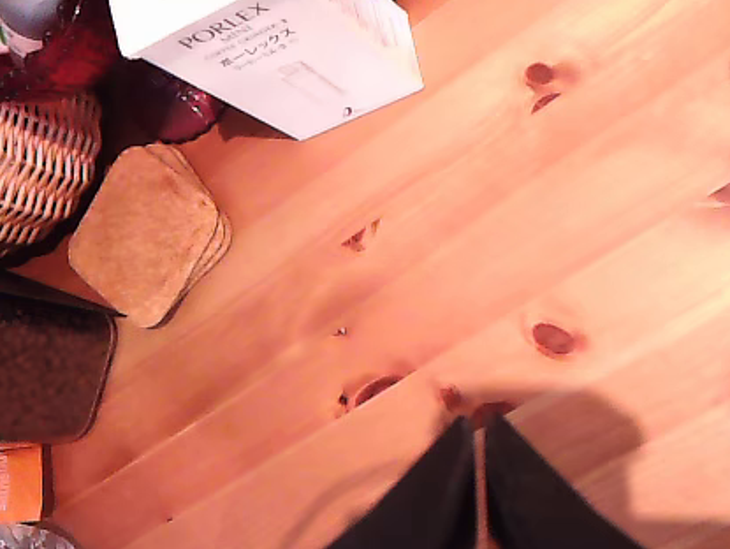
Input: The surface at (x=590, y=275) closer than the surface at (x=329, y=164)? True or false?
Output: True
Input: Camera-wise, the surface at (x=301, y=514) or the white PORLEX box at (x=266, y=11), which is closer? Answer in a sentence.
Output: The white PORLEX box at (x=266, y=11) is the nearer one.
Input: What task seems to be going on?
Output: No clear task is under way; the gripper is empty over a mostly bare wooden surface.
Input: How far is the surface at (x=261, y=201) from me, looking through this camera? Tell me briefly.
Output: 52.3 centimeters, roughly.
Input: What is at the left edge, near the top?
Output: A woven wicker basket.
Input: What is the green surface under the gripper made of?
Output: It's light orange-brown wood, not green.
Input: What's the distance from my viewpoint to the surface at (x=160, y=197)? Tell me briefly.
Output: Close to 53.6 centimeters.
